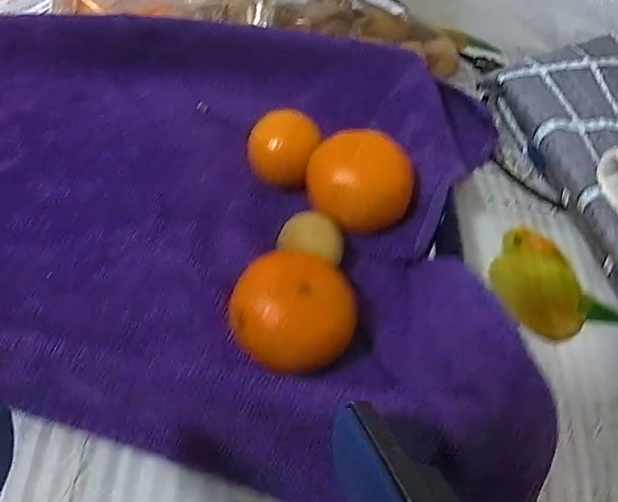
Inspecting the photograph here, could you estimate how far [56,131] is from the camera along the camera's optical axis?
9.91 inches

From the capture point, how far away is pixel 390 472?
90 millimetres

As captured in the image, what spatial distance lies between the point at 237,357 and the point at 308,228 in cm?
5.3

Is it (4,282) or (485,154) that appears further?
(485,154)

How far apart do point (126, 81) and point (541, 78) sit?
0.23 m

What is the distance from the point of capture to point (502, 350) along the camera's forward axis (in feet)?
0.53

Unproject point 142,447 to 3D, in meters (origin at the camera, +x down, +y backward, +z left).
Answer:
(0.061, -0.159, 0.050)

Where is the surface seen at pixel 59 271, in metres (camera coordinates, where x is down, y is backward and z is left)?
(0.008, -0.196, 0.094)

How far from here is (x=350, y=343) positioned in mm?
179

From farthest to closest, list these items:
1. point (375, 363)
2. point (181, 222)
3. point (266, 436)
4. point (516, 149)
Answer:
point (516, 149)
point (181, 222)
point (375, 363)
point (266, 436)

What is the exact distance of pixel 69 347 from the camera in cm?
14.2

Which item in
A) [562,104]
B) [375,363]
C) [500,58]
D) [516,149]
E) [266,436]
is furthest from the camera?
[500,58]

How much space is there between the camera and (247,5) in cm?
29.9

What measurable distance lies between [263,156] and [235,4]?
0.12 m

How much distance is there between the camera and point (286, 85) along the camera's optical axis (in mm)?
285

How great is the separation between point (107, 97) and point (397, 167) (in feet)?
0.53

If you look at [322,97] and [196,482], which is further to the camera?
[322,97]

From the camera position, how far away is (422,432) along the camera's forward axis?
0.477ft

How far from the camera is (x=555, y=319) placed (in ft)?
0.74

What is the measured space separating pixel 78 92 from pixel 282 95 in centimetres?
11.1

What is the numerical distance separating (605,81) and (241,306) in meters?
0.26

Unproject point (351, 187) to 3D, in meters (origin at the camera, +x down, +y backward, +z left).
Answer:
(-0.024, -0.208, -0.016)
